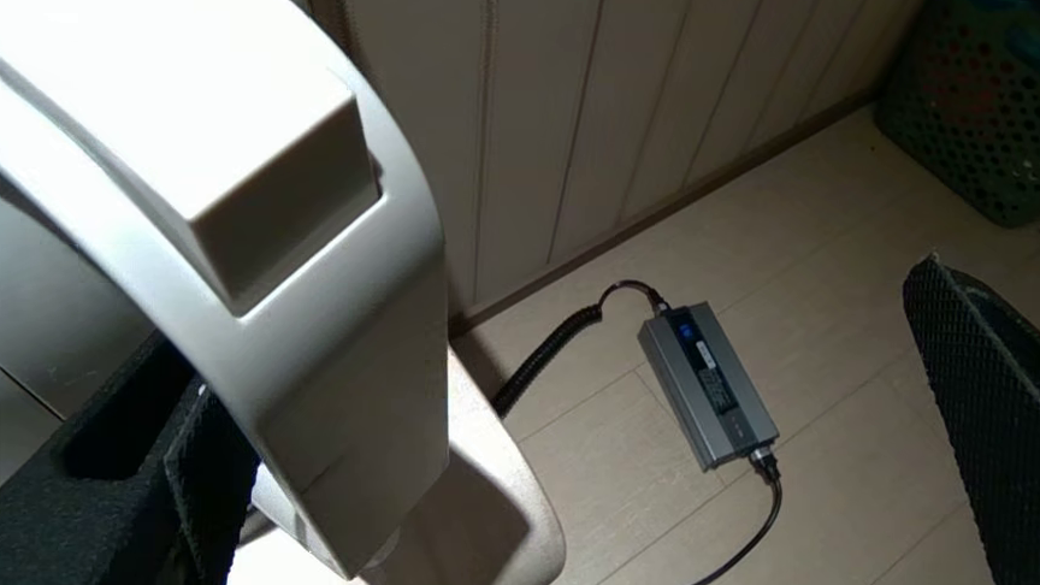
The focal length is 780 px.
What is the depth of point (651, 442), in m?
1.06
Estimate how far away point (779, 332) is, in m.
1.16
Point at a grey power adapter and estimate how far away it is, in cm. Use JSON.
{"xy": [703, 378], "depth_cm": 105.9}
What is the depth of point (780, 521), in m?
1.02
